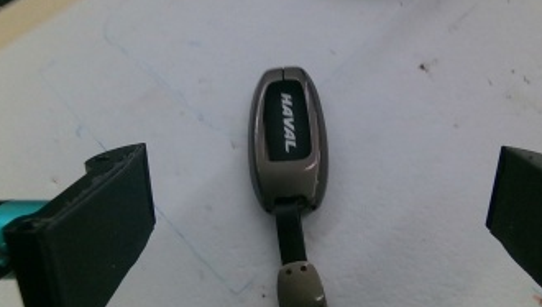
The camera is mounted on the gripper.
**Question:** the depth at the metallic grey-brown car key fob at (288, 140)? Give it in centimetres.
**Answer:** 18.7 cm

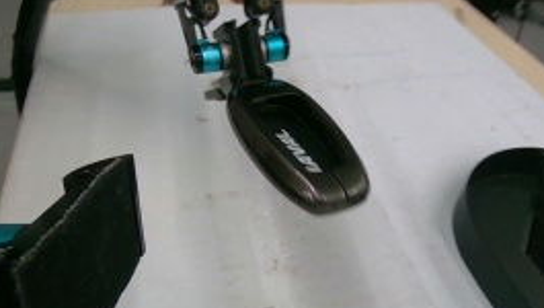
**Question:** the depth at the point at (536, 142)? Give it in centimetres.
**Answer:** 40.5 cm

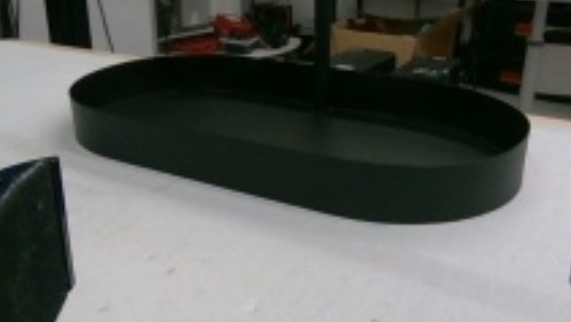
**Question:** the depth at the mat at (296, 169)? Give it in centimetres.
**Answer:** 28.8 cm

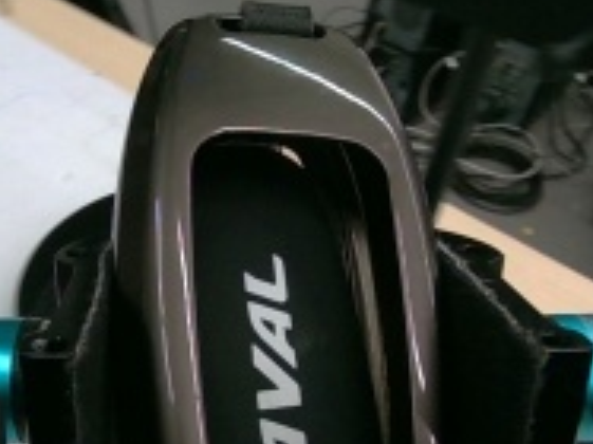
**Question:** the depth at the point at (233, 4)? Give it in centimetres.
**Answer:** 208.5 cm

